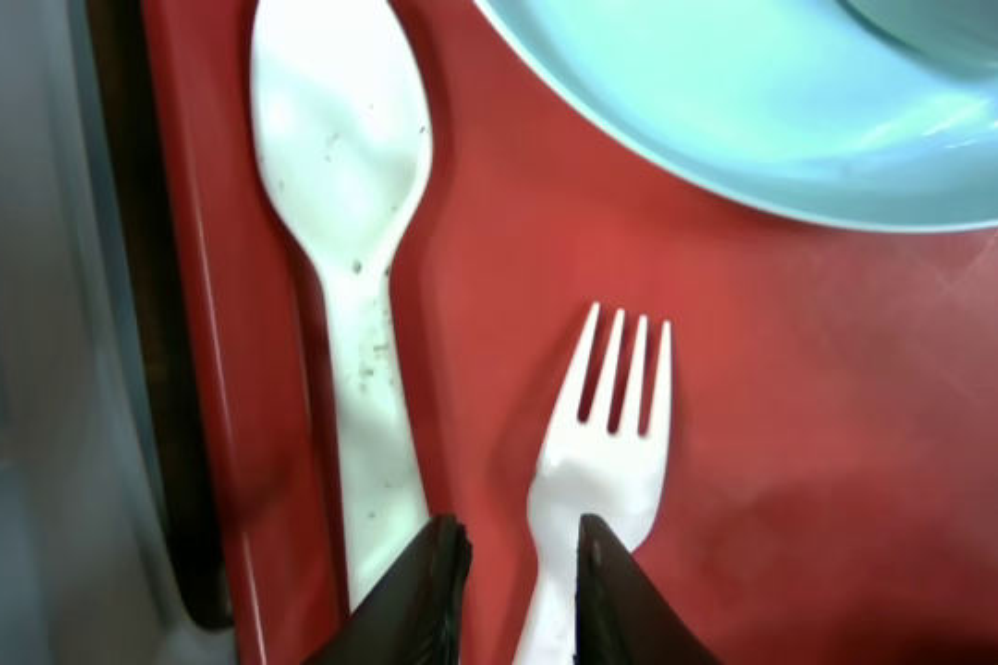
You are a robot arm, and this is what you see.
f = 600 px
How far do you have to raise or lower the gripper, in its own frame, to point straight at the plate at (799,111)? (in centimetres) 6.0 up
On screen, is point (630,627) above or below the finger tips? below
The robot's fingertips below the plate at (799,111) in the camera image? yes
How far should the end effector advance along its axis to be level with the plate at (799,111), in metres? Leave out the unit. 0.051
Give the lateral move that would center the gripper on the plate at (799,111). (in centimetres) 5.4 right
